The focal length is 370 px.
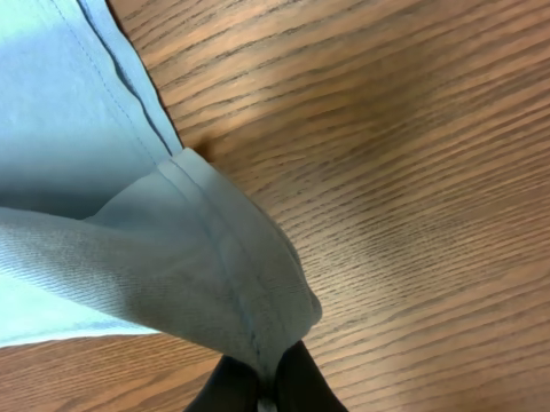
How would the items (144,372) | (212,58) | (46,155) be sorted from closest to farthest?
(212,58), (46,155), (144,372)

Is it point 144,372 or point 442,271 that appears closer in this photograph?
point 442,271

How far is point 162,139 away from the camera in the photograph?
16.8 cm

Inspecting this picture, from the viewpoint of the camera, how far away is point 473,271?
0.185m

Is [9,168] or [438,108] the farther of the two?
[9,168]

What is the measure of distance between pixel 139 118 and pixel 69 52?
0.039 metres

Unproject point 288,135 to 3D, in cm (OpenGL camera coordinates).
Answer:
(0.6, 3.1, -16.5)

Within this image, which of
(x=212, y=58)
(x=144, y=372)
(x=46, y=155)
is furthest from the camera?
(x=144, y=372)

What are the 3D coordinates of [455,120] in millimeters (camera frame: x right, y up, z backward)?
(76, 36, -157)

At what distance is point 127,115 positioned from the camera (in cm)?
16.5

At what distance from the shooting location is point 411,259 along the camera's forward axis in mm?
185

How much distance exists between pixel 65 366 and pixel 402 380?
214mm

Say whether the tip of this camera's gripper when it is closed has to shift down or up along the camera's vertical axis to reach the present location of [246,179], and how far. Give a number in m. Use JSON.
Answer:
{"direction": "up", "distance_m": 0.047}

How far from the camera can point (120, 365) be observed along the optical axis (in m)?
0.235

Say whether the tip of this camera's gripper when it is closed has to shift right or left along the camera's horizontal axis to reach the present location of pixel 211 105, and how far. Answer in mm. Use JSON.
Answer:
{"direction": "left", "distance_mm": 25}

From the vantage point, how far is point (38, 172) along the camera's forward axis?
179mm

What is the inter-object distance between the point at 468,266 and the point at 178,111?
0.514 ft

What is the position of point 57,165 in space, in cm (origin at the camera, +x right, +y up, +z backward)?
(-10.5, 2.0, -17.6)

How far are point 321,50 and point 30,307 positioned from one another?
0.218 meters

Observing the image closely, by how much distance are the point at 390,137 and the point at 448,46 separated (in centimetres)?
4.1

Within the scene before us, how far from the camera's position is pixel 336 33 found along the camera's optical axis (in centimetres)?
14.7

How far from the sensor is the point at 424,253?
0.183 m

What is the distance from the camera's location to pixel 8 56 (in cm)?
15.7

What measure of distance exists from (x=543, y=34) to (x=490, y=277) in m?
0.110

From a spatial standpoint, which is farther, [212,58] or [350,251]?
[350,251]

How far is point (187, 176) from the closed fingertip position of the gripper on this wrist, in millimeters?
94

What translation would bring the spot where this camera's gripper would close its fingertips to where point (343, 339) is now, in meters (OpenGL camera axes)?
(0.041, -0.041, -0.115)
